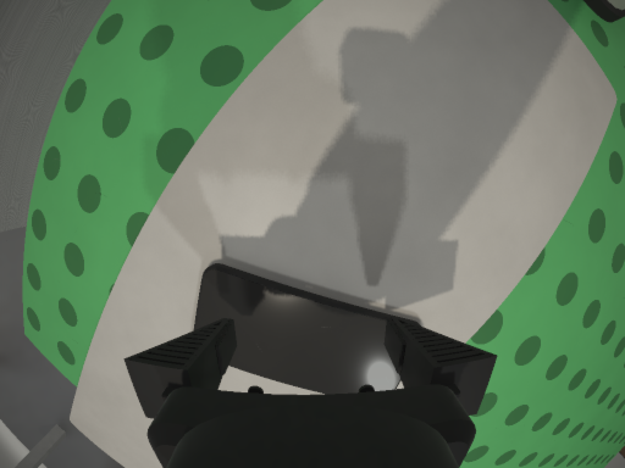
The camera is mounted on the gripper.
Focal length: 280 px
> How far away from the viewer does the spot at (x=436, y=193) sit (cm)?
15.1
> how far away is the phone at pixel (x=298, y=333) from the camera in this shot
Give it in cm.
16.1
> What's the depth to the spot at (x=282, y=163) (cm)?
15.2
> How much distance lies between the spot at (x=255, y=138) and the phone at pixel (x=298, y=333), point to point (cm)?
11.6
